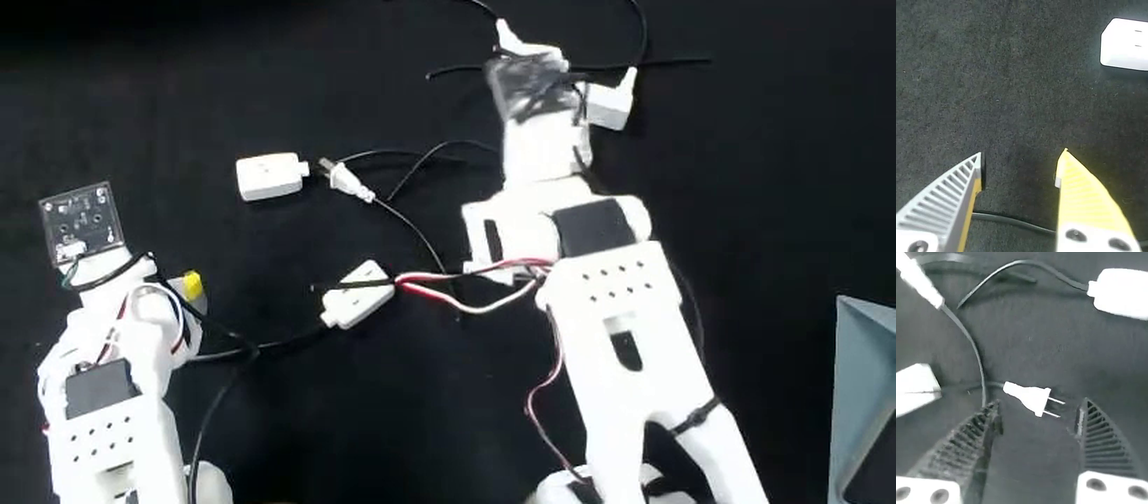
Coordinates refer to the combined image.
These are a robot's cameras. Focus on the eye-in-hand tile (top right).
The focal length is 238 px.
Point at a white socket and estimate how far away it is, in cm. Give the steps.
Pixel: (1135, 44)
Endpoints: (1132, 69), (1139, 21)
Apparent size = √((1139 − 1132)² + (69 − 21)²) = 49 px
True size ≈ 3.4 cm
Distance from the camera = focal length × true size ÷ apparent size = 238 × 3.4 ÷ 49 = 16.5 cm
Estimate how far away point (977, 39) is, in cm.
19.1
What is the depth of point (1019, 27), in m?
0.192
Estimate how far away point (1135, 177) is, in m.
0.167
